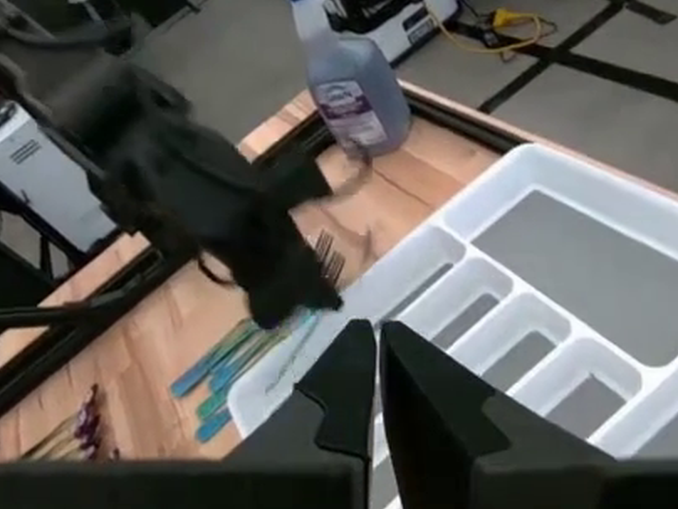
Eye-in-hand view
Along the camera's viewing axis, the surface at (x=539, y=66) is 205 cm out.
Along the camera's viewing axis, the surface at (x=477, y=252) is 48 cm out.
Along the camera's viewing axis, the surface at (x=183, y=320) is 69 cm out.
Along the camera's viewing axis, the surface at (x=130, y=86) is 37 cm out.
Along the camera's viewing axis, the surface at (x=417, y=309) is 48 cm out.
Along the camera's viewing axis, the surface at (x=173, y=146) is 33 cm out.
